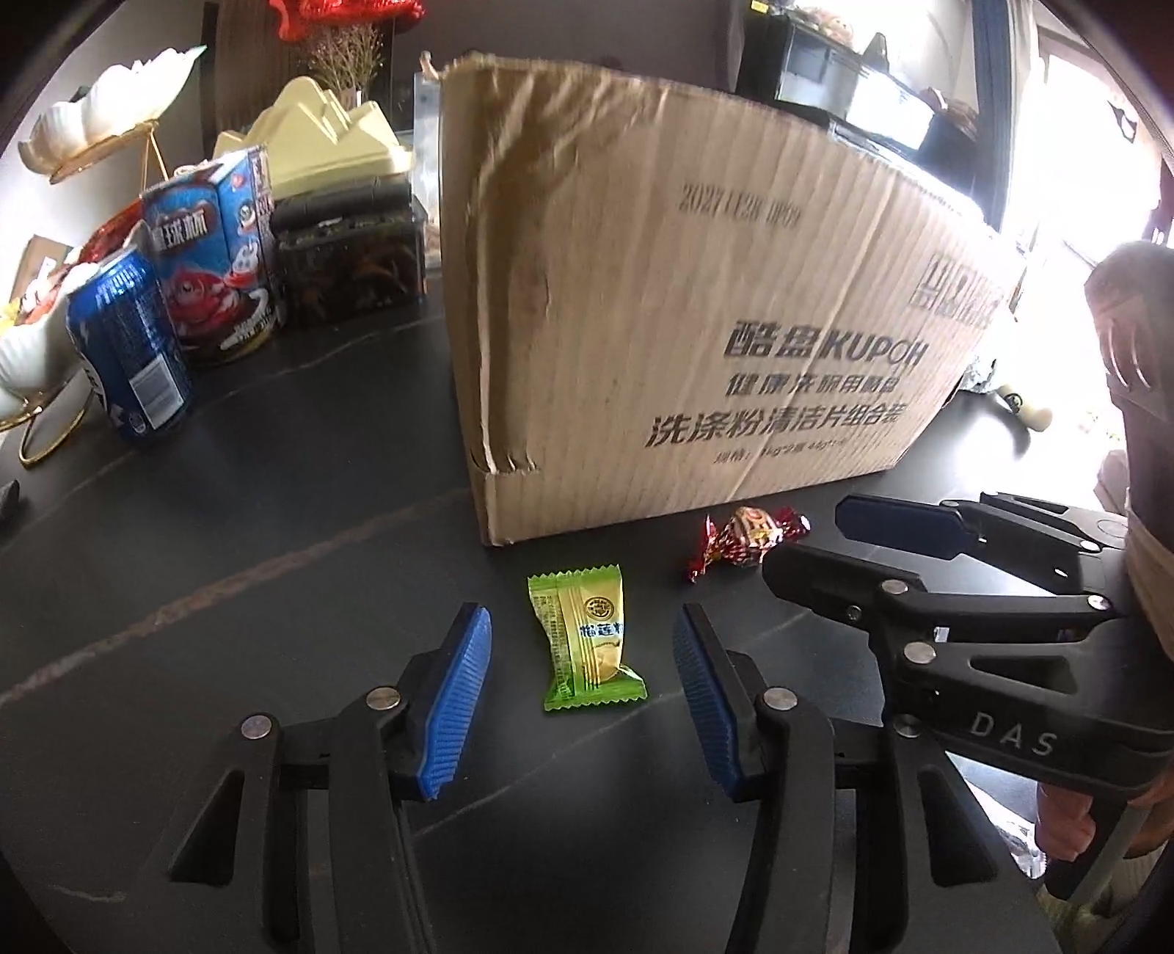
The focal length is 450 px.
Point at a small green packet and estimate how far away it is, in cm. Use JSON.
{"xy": [580, 607], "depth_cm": 14.3}
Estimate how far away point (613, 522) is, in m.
0.17
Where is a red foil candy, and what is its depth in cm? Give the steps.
Position in the image: (752, 531)
Opposite edges: (737, 508), (752, 565)
Apparent size = sqrt((752 - 737)^2 + (565 - 508)^2) = 59 px
Physical size: about 2.3 cm
Distance = focal length * physical size / apparent size = 450 * 2.3 / 59 = 17.5 cm
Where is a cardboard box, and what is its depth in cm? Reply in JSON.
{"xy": [698, 299], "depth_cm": 9.8}
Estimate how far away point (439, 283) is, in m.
0.30
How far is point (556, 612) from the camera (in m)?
0.14
